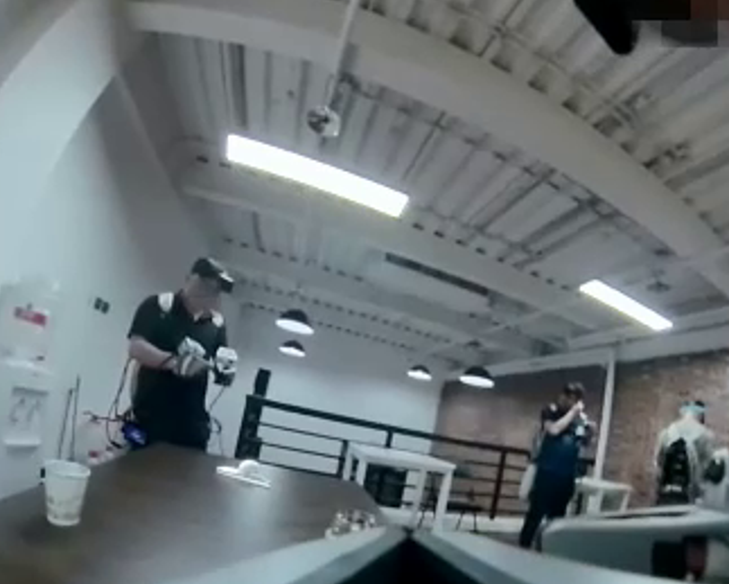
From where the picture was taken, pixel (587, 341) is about 402 centimeters away.
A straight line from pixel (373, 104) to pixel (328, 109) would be 65 centimeters long.
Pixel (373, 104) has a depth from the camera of 221 centimeters.
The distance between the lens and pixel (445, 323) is 488 centimeters.
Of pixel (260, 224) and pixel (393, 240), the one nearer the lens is pixel (393, 240).
